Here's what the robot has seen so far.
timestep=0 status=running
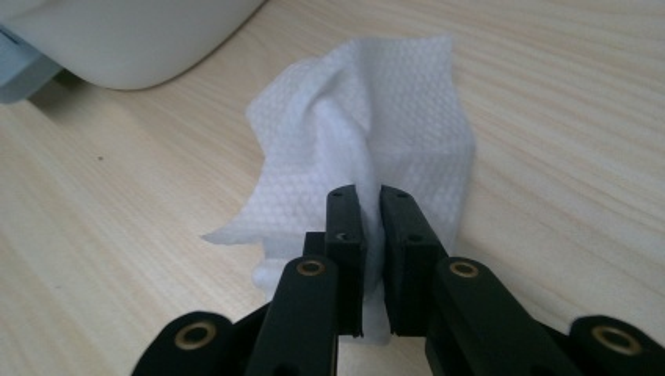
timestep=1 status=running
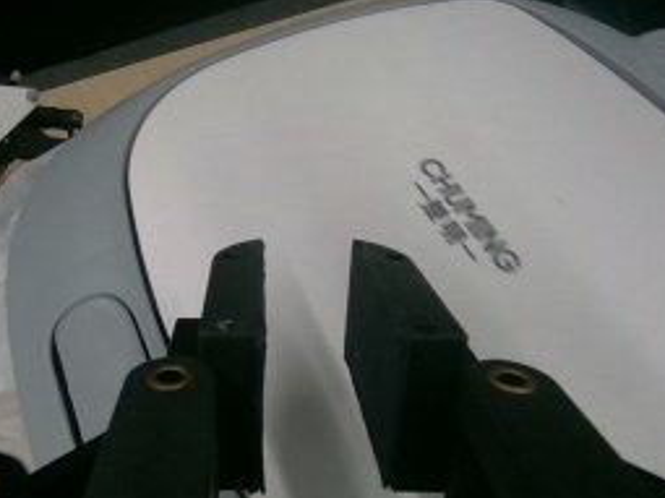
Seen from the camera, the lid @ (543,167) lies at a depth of 157 mm.
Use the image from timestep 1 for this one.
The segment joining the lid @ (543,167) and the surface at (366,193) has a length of 47 mm.
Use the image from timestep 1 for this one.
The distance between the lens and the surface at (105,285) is 133 mm.
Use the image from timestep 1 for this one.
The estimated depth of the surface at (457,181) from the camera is 154 mm.
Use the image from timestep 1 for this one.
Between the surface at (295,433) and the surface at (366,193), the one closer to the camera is the surface at (295,433).
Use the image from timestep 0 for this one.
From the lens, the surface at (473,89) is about 147 mm away.
